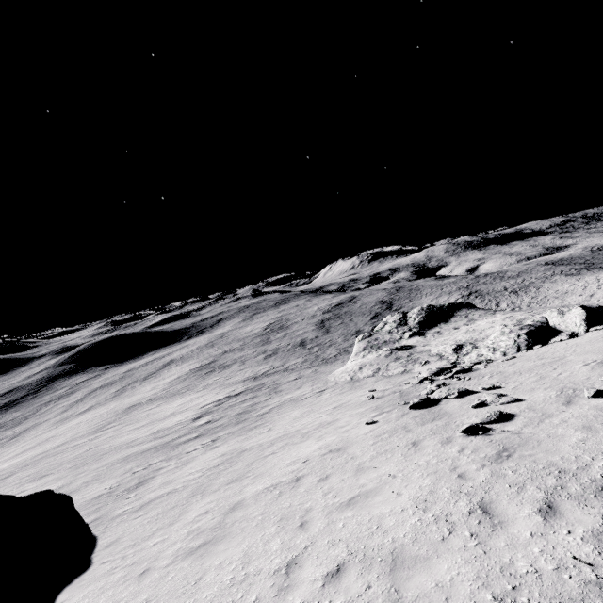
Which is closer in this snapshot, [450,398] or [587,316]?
[450,398]

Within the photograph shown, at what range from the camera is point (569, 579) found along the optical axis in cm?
422

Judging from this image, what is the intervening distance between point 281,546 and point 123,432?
30314 millimetres

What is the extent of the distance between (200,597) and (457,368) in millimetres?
19084

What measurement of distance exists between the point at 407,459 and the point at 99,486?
55.4ft

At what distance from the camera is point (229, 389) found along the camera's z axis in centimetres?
4006

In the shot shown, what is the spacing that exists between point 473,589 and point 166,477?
47.8 ft

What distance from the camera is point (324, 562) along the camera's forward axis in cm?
594

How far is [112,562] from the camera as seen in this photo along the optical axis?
27.6ft

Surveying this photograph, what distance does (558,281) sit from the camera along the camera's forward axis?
57531 mm

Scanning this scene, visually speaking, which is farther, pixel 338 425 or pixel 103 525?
pixel 338 425

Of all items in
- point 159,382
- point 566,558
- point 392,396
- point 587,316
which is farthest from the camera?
point 159,382

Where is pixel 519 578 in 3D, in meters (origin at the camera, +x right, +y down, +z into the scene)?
(3.22, 4.09, 4.46)

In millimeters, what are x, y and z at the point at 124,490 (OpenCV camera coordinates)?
(-8638, 9237, 14742)

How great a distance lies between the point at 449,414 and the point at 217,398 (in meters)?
30.0

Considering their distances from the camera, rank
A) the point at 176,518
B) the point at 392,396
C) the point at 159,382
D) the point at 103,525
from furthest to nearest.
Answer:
the point at 159,382, the point at 392,396, the point at 103,525, the point at 176,518

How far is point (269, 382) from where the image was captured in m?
38.2

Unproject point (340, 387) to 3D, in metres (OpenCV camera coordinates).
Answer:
(3.48, 7.67, 26.83)

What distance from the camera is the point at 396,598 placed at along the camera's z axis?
4684 mm

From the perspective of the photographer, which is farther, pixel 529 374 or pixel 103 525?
pixel 529 374

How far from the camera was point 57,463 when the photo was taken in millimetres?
25422

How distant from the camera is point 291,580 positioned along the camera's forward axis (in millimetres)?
5727

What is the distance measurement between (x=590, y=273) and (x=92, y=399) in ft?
350
